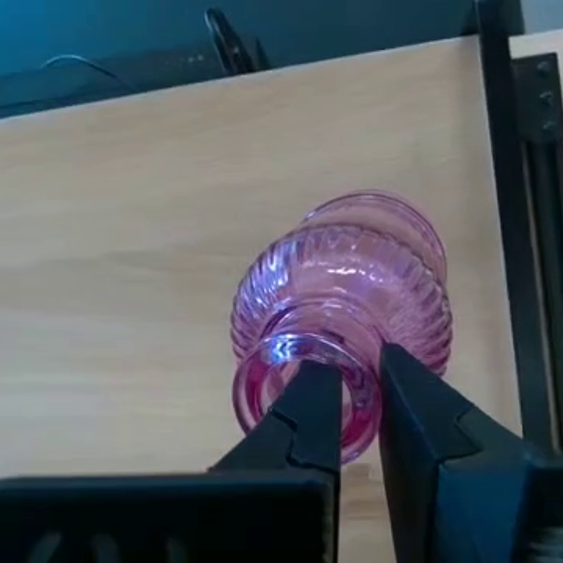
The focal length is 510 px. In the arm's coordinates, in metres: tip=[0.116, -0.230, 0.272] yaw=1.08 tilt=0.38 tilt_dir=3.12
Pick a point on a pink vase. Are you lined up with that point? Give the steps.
Pink vase: pixel (344, 305)
Where the gripper would land: (381, 315)
Gap right in the picture ≈ -0.003 m
Gap up in the picture ≈ 0.014 m
Picture right, in the arm's axes = (cos(yaw), sin(yaw)) = (cos(1.08), sin(1.08)) = (0.471, 0.882)
Picture up, in the arm's axes = (-sin(yaw), cos(yaw)) = (-0.882, 0.471)
Move = gap right × picture right + gap up × picture up = -0.003 × (0.471, 0.882) + 0.014 × (-0.882, 0.471) = (-0.014, 0.004) m
Target = tip + move = (0.116, -0.230) + (-0.014, 0.004) = (0.102, -0.226) m
Length of the move = √((-0.014)² + 0.004²) = 0.015 m
Lined up (within 0.02 m)? 0.015 < 0.02, so yes
